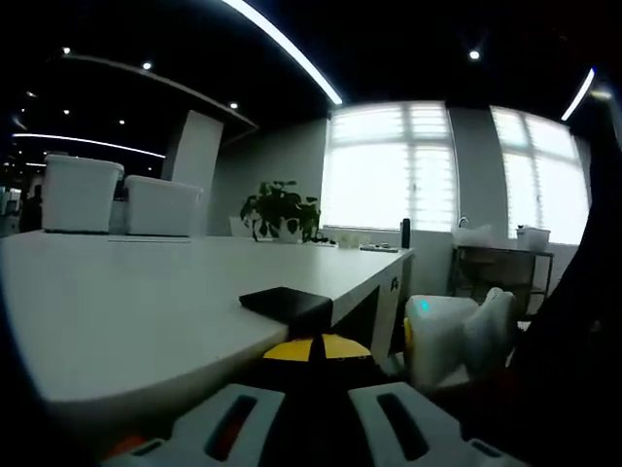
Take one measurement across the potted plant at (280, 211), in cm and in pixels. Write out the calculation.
True size ≈ 40.3 cm
Endpoints: (240, 211), (319, 211)
Size in the image = 319 - 240 = 79 px
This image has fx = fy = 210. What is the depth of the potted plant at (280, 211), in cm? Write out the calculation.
Distance from the camera = focal length · true size / size in the image = 210 · 40.3 / 79 = 107.1 cm
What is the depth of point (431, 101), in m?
1.984
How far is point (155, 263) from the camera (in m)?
0.223
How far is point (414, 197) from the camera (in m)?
2.156
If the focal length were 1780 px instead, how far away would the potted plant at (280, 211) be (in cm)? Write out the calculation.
Distance from the camera = focal length · true size / size in the image = 1780 · 40.3 / 79 = 908.0 cm
